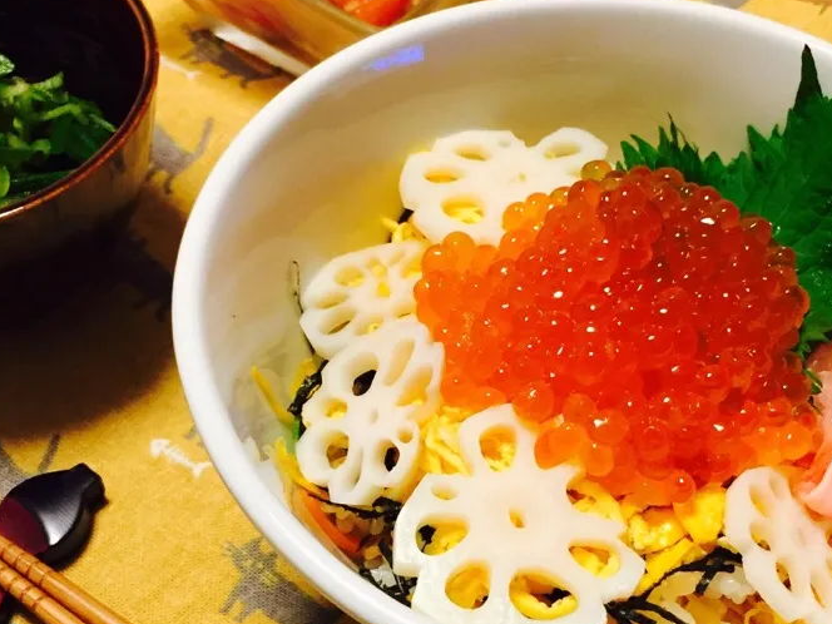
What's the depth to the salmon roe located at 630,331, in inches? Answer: 11.2 inches
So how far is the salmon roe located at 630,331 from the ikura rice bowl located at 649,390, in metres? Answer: 0.011 metres
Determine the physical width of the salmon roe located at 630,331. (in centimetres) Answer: 6.9 centimetres
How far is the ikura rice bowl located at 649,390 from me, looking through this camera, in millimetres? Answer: 288 millimetres
